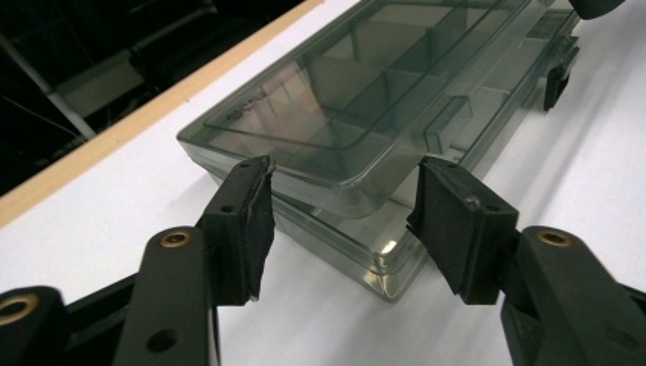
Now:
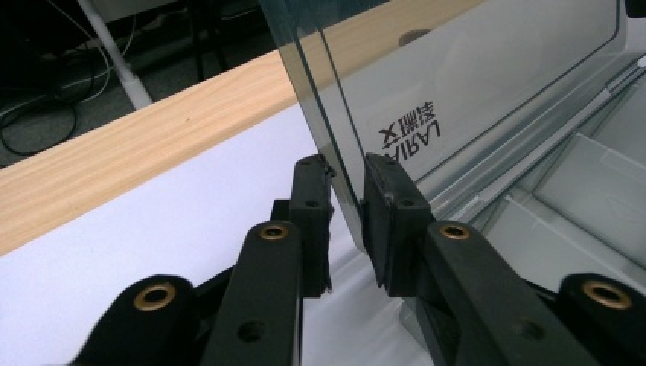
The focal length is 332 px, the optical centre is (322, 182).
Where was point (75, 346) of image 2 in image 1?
[31, 264]
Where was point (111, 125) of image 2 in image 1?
[63, 159]
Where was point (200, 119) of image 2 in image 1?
[125, 137]
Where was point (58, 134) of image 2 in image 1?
hidden
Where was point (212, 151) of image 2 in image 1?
[123, 146]
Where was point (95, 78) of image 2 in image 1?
hidden
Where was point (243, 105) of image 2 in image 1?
[155, 121]
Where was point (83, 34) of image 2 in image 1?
[67, 134]
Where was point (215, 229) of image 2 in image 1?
[121, 184]
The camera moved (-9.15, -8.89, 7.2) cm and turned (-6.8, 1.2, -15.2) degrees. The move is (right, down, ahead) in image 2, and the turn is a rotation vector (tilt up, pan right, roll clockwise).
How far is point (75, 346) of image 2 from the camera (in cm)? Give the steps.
Match in image 1: (31, 264)
Lens distortion: small
Without the rotation = (31, 264) rotated by (6.8, -1.2, 15.2) degrees = (15, 145)
Shift in y = 145 - 346 = -201 px
Pixels from centre = 145 - 182 = -37 px
Depth = (focal length * move down - pixels from centre * move ahead) / shift = (332 * (-8.89) - (-37) * 7.2) / (-201) = (-2951.48 - (-266.4)) / (-201) = -2685.08 / (-201) = 13.4 cm
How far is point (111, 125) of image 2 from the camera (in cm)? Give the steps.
Match in image 1: (63, 159)
Lens distortion: small
Without the rotation = (63, 159) rotated by (6.8, -1.2, 15.2) degrees = (65, 47)
Shift in y = 47 - 125 = -78 px
Pixels from centre = 47 - 182 = -135 px
Depth = (focal length * move down - pixels from centre * move ahead) / shift = (332 * (-8.89) - (-135) * 7.2) / (-78) = (-2951.48 - (-972)) / (-78) = -1979.48 / (-78) = 25.4 cm
